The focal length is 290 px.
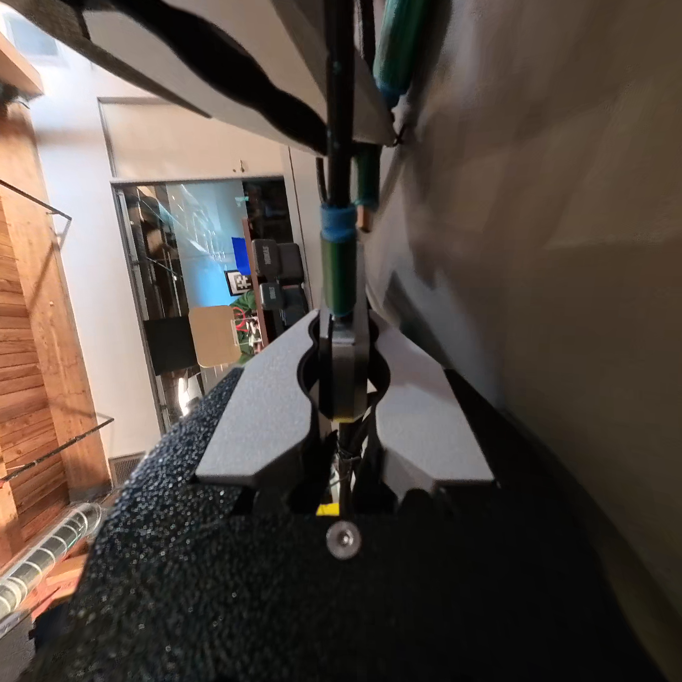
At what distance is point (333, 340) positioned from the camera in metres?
0.094

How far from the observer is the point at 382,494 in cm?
10.6

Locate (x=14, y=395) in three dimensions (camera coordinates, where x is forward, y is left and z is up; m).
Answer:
(2.870, 3.280, -0.543)

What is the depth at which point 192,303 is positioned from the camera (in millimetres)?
3722

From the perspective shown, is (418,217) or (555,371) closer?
(555,371)

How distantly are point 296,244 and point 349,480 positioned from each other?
0.500 metres

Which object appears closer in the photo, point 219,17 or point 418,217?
point 219,17

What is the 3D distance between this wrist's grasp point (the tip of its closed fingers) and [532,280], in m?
0.093

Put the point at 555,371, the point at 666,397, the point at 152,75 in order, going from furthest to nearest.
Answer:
the point at 152,75, the point at 555,371, the point at 666,397

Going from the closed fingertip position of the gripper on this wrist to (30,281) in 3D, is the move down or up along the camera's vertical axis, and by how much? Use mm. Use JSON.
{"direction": "up", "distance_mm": 650}

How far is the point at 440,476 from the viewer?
2.50 inches

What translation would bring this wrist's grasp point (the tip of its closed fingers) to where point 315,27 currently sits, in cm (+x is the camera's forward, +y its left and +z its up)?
(-7.6, 0.7, 6.8)

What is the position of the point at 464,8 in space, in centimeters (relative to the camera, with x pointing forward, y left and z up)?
(8.1, -3.5, 9.4)

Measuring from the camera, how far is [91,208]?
3.382 meters

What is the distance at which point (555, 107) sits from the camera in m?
0.062

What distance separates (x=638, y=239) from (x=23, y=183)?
4.997 metres

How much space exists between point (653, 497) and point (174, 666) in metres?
0.085

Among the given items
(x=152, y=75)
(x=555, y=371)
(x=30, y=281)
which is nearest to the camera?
(x=555, y=371)

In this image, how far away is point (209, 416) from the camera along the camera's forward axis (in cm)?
7.7

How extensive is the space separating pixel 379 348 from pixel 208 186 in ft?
14.657

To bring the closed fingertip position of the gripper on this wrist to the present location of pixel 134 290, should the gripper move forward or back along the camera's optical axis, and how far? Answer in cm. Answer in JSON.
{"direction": "forward", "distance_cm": 336.1}

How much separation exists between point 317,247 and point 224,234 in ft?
12.898

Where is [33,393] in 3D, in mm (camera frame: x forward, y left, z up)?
(3090, 3317, -566)

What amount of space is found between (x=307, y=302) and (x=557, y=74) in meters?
0.531

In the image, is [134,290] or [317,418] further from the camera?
[134,290]

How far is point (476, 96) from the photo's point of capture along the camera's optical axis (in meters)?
0.082

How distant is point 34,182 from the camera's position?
3.168 metres
